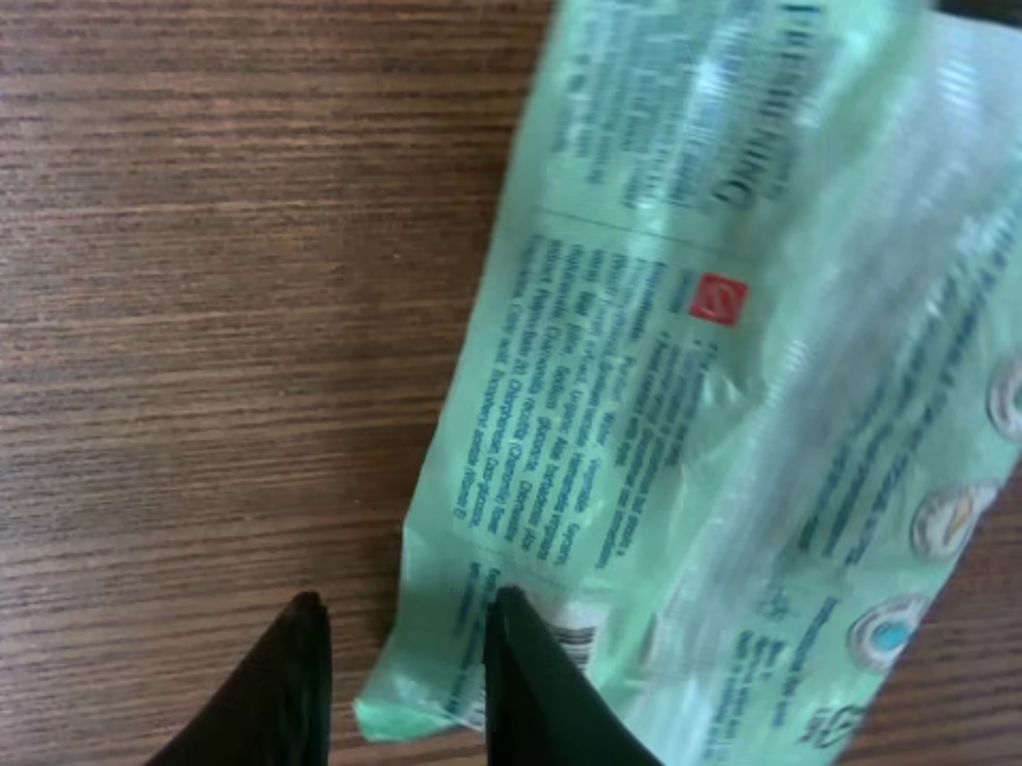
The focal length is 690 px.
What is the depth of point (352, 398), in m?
0.106
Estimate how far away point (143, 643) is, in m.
0.111
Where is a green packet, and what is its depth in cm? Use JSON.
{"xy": [782, 311], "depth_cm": 9.4}
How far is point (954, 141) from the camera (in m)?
0.089
